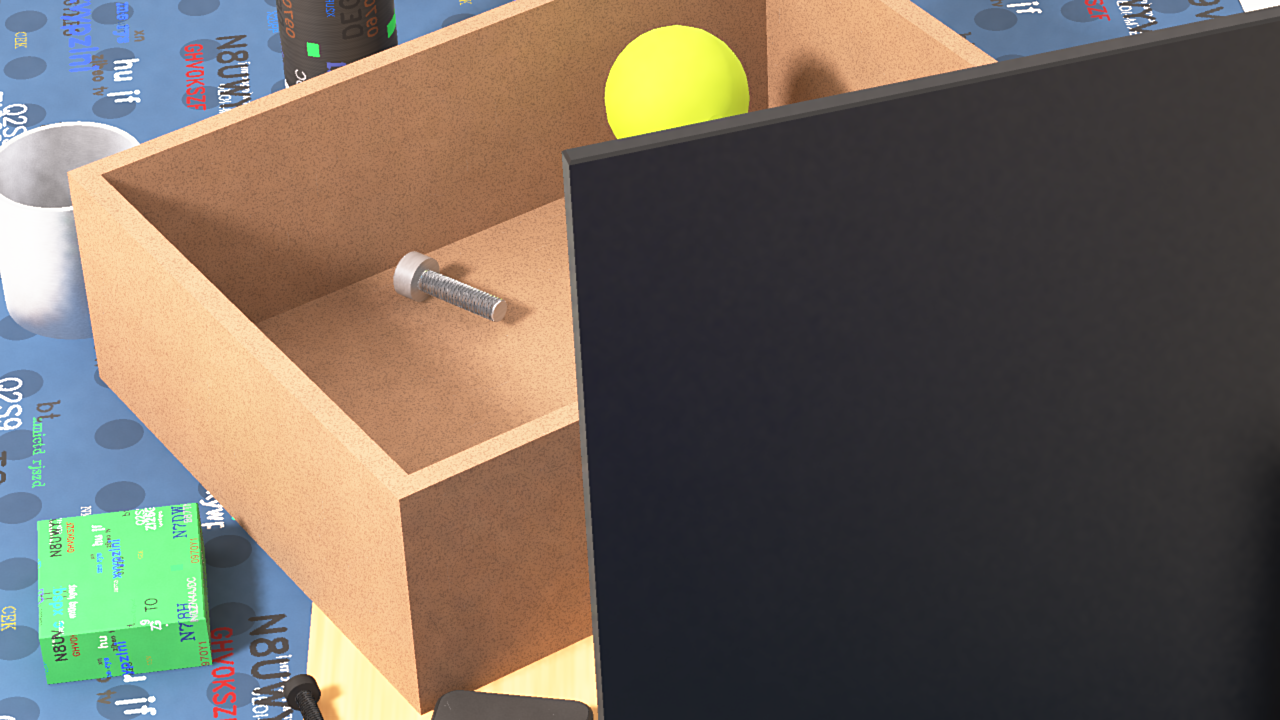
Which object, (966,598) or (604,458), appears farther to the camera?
(966,598)

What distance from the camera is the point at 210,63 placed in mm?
2065

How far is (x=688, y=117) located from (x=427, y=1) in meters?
0.321

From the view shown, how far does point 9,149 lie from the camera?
1872 mm

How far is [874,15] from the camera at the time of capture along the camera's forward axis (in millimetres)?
1870

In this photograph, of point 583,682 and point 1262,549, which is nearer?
point 1262,549

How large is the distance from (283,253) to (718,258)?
71.7cm

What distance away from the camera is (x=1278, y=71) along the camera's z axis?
1187mm

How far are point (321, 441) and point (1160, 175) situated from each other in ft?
1.720

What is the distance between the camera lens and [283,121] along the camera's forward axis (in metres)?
1.813

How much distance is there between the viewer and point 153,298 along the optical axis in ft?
5.684

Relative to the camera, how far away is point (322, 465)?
1.627m

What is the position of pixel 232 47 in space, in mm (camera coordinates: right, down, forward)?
(-222, -170, 2077)

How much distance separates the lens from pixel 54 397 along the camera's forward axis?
6.009 feet

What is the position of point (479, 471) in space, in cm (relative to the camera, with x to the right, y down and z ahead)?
(-6.7, 4.6, 158.5)

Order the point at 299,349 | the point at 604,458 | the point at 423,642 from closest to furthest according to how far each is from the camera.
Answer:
the point at 604,458, the point at 423,642, the point at 299,349

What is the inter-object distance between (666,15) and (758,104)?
9.3 centimetres
